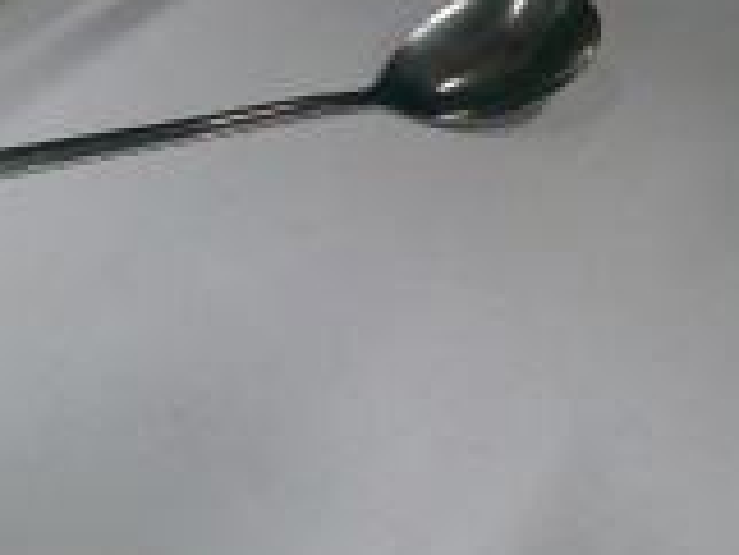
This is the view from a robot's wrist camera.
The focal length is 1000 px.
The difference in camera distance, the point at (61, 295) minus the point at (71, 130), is -0.030 m.
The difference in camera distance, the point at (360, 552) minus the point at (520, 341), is -0.037 m.
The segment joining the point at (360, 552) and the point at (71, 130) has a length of 0.109 m.
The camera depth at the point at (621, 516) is 0.164 m.
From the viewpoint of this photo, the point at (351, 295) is 0.188 m away.
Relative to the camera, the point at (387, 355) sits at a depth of 0.179 m.
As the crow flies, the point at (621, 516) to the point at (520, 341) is 0.038 m.
